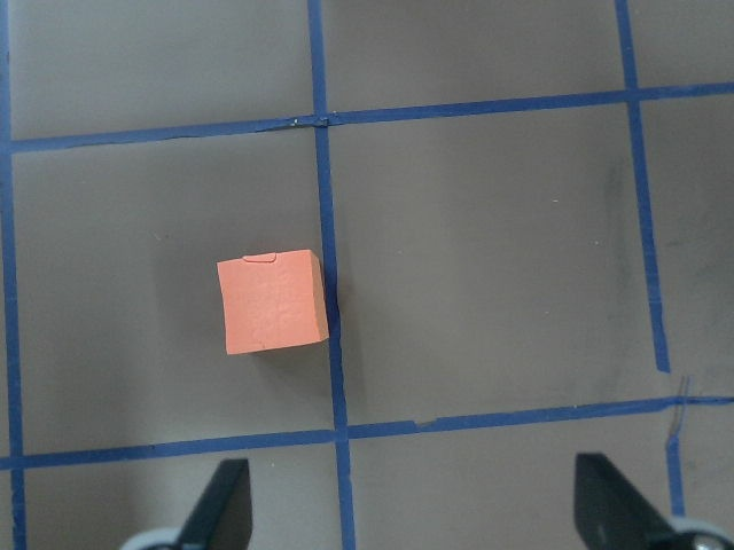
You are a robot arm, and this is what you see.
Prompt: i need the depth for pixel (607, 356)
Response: It's about 15.7 in away.

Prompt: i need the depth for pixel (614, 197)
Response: It's about 16.0 in away.

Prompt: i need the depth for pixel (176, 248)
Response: It's about 15.8 in away.

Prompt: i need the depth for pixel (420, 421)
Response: It's about 15.5 in away.

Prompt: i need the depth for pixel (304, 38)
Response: It's about 16.2 in away.

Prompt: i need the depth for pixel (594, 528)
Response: It's about 5.2 in away.

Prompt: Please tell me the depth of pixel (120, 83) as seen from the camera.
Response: Looks like 16.1 in.

